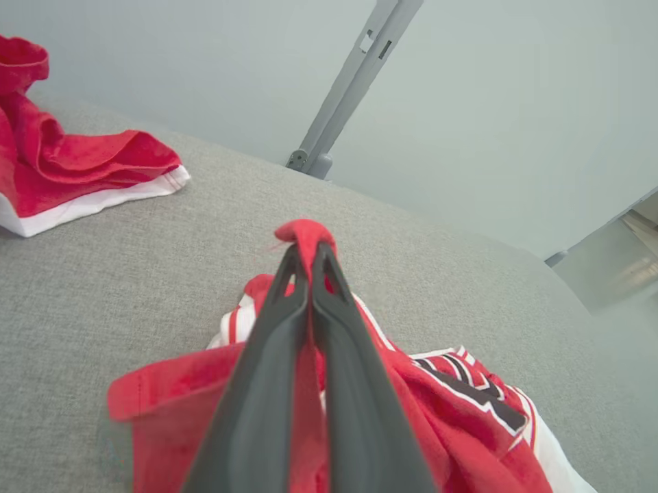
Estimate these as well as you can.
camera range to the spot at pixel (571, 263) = 250.8 cm
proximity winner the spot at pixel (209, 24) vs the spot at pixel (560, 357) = the spot at pixel (560, 357)
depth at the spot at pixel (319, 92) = 64.9 cm
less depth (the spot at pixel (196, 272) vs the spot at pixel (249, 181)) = the spot at pixel (196, 272)
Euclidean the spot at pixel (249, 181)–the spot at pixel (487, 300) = 31.5 cm
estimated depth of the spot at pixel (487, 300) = 42.2 cm
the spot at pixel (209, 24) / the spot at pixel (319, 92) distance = 22.9 cm
